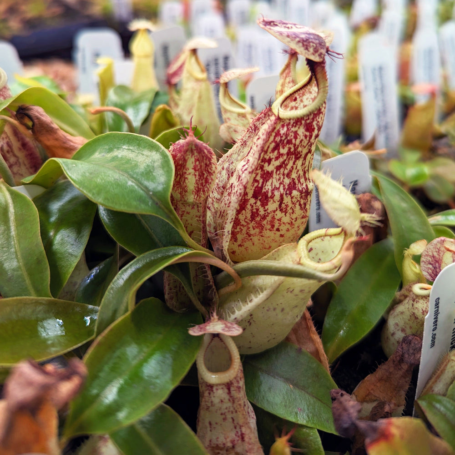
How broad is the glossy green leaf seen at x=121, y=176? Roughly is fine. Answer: ~1 inch.
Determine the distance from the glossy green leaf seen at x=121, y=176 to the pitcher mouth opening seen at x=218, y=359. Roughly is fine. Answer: ~3 inches.
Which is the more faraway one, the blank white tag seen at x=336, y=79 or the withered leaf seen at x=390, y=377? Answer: The blank white tag.
